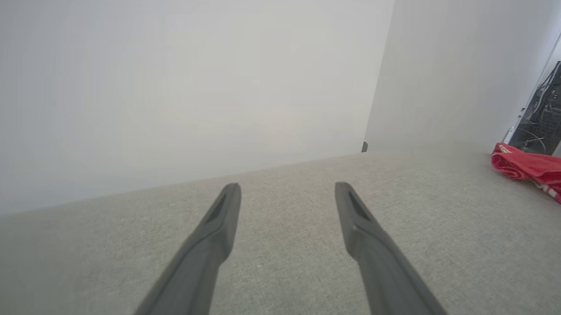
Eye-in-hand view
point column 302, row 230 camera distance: 9.8 inches.
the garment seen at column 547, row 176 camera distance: 12.3 inches.
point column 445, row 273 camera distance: 7.8 inches.
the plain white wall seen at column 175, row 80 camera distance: 18.7 inches.
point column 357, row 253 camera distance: 3.0 inches.
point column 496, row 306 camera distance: 6.8 inches.
